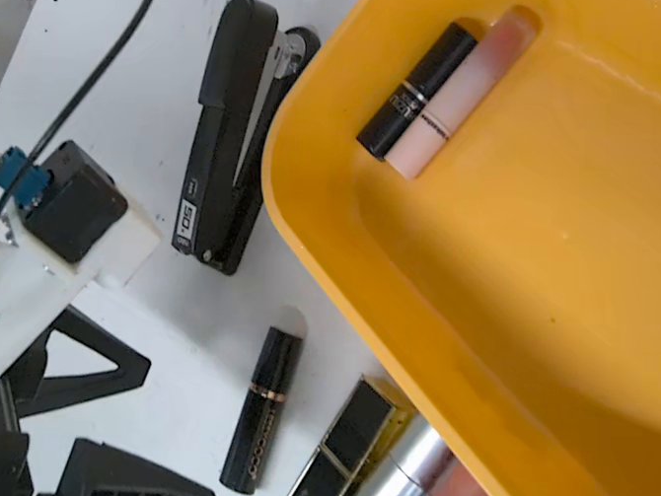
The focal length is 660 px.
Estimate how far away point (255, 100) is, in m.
0.400
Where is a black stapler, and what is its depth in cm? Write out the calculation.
Location: (254, 64)
Endpoints: (189, 255), (276, 12)
Apparent span = √((276 − 189)² + (255 − 12)²) = 258 px
Actual span ≈ 14.1 cm
Distance = focal length × actual span / apparent span = 660 × 14.1 / 258 = 36.1 cm
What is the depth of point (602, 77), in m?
0.304
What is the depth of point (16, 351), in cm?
25.4
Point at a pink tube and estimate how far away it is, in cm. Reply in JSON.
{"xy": [510, 35], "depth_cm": 32.0}
